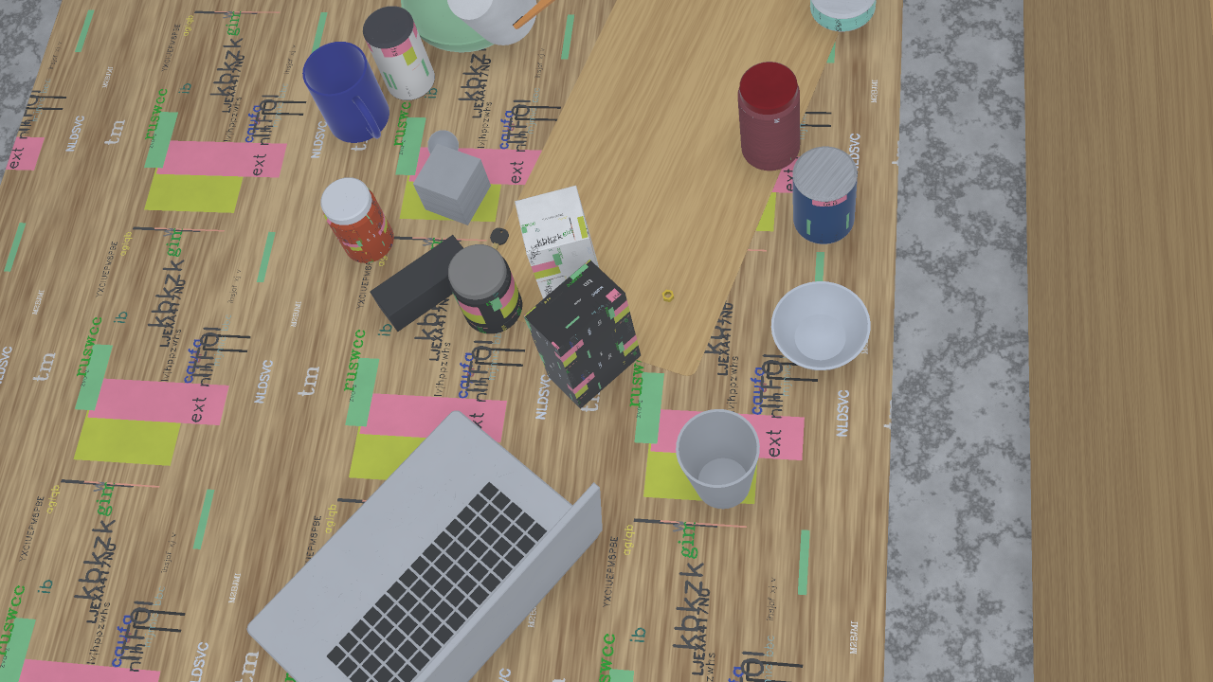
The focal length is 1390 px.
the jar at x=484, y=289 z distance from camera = 1.60 m
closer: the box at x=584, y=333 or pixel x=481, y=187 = the box at x=584, y=333
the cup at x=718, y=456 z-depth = 1.58 m
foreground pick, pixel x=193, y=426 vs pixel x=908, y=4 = pixel x=193, y=426
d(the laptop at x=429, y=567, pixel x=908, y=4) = 1.57 m
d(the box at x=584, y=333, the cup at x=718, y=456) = 0.22 m
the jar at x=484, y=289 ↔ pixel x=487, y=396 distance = 0.14 m
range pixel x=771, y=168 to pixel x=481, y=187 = 0.36 m
